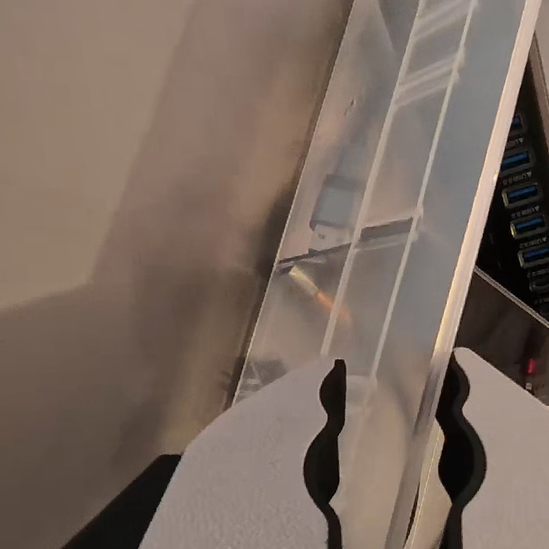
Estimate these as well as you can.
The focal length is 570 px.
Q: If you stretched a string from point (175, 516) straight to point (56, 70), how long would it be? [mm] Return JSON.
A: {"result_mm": 140}
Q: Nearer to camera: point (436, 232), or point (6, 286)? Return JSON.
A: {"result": "point (436, 232)"}
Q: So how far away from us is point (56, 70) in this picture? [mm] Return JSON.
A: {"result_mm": 184}
